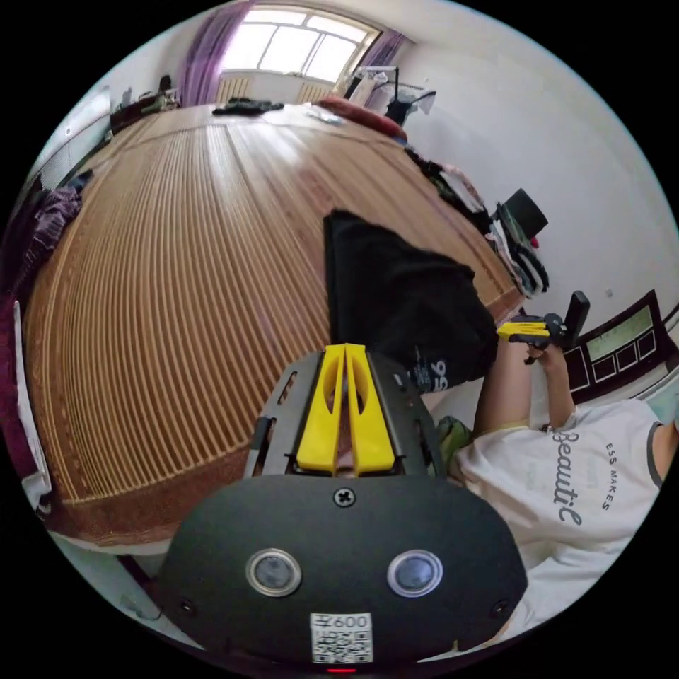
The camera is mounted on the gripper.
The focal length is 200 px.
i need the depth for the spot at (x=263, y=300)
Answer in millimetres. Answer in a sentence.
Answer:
The spot at (x=263, y=300) lies at roughly 457 mm from the camera.
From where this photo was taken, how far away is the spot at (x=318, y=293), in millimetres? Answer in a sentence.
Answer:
Along the camera's viewing axis, the spot at (x=318, y=293) is 529 mm out.
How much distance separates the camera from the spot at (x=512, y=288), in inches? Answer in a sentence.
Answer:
The spot at (x=512, y=288) appears at a camera distance of 47.7 in.
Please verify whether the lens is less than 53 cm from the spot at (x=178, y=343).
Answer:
yes
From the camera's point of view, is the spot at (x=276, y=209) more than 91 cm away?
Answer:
no
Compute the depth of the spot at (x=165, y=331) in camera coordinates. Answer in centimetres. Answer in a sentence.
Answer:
Relative to the camera, the spot at (x=165, y=331) sits at a depth of 33.3 cm.
